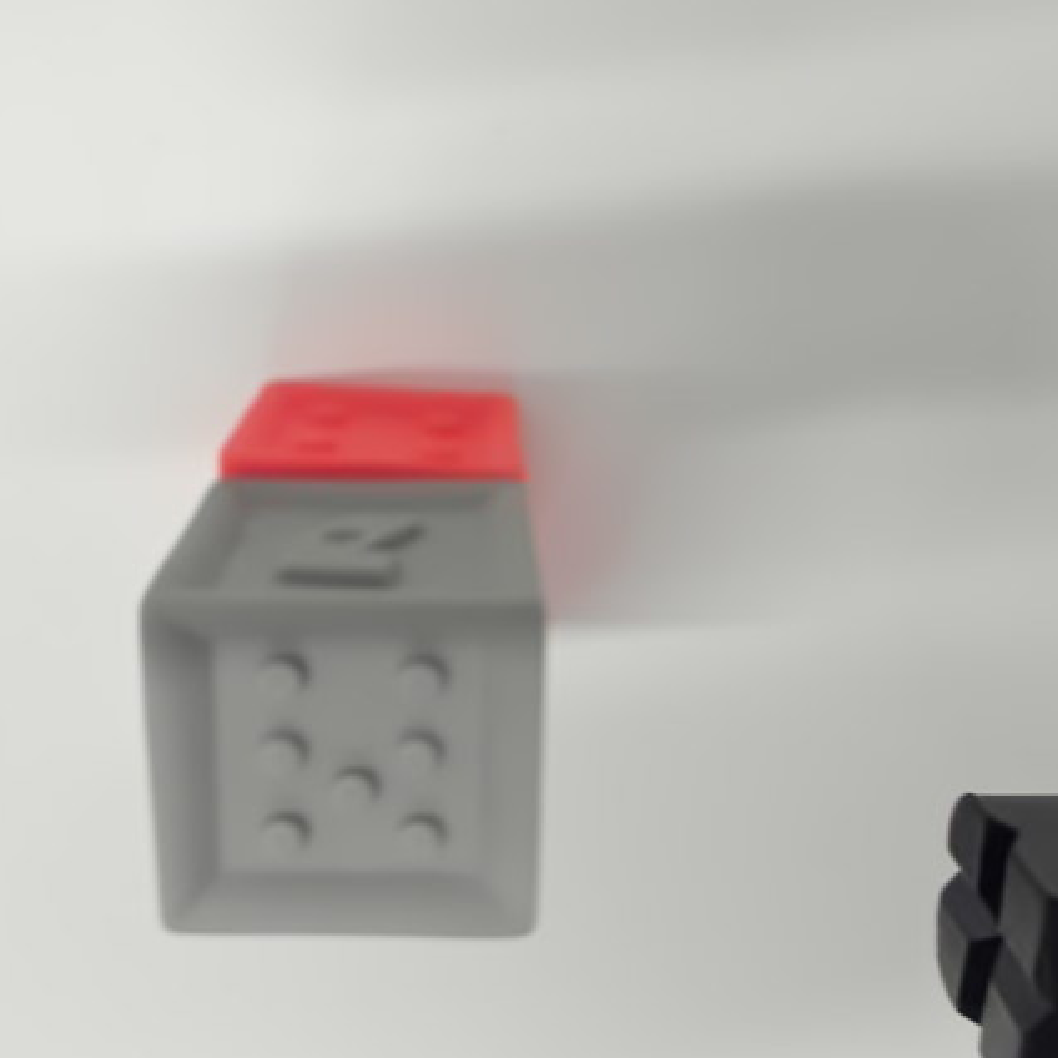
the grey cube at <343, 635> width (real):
5.4 cm
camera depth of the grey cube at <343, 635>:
17.4 cm
